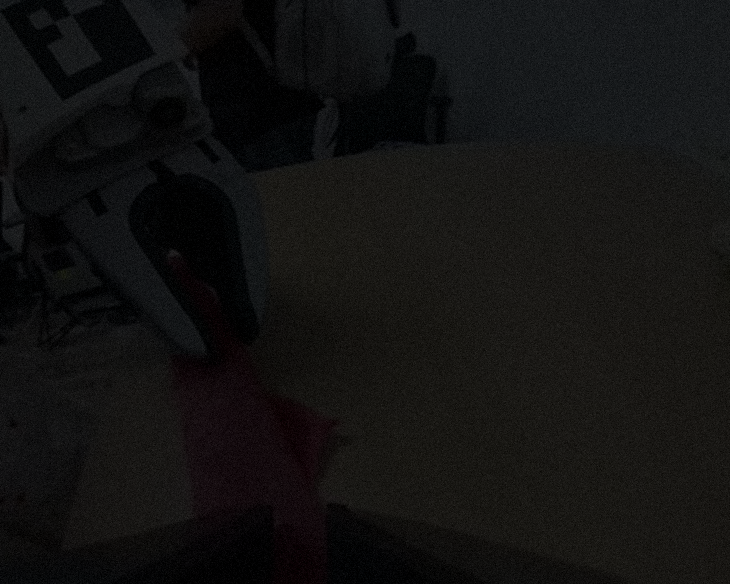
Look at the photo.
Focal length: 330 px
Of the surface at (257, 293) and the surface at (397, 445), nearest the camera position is the surface at (397, 445).
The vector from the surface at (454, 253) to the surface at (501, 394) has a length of 14 cm.
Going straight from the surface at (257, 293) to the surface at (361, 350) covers 7 cm.
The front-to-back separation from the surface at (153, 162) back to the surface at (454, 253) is 13 cm.
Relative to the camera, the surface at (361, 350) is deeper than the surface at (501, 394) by 3 cm.
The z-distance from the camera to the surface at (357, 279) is 25 cm.
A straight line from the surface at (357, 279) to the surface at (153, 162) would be 15 cm long.
